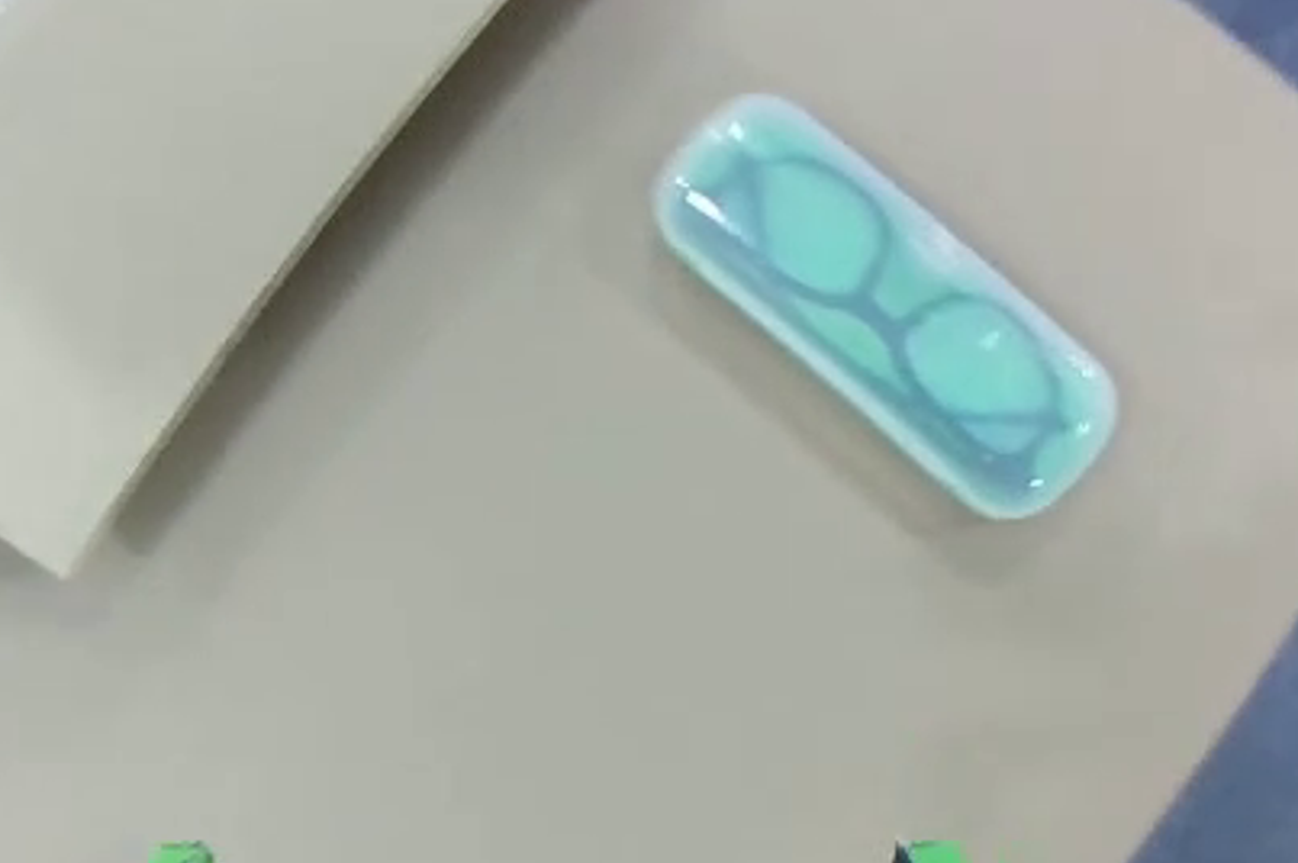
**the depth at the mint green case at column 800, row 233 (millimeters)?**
350 millimeters.

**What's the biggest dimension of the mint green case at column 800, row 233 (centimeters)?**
16.2 centimeters.

